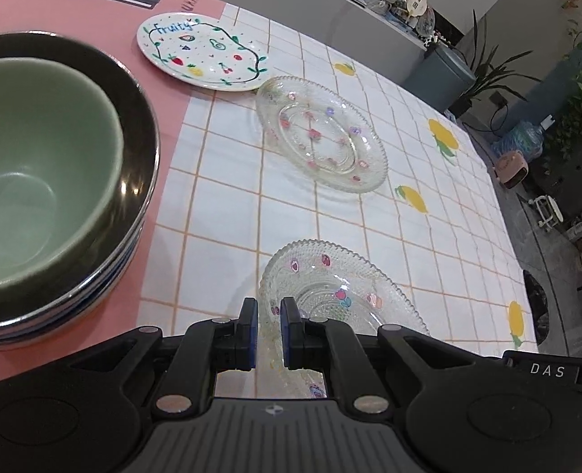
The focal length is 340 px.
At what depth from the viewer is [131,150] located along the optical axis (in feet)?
0.336

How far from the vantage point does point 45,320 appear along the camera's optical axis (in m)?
0.073

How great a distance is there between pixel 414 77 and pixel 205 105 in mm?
1498

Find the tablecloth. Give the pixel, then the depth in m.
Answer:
(227,204), 0.228 m

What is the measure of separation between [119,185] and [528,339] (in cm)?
50.4

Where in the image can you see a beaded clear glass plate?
[344, 286]

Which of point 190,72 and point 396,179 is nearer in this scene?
point 190,72

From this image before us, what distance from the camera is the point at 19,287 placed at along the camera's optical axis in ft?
0.212

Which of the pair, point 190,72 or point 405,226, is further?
point 405,226

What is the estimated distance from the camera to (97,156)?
0.346 ft

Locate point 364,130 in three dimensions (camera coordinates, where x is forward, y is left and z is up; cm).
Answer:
(35.4, -8.2, 11.7)

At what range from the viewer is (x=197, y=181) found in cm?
22.5

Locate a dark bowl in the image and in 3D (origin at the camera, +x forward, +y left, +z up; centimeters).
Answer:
(137, 105), at (11.0, 5.7, 4.9)

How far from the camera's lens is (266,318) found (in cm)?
16.8

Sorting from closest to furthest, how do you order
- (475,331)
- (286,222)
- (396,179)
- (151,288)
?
(151,288) < (286,222) < (475,331) < (396,179)

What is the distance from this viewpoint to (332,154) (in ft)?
1.032

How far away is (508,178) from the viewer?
180.5 centimetres

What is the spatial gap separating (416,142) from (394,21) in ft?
4.289

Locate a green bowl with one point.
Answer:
[11, 177]

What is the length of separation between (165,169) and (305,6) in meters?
1.367

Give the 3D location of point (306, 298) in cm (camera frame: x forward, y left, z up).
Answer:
(18.7, -0.9, -3.5)
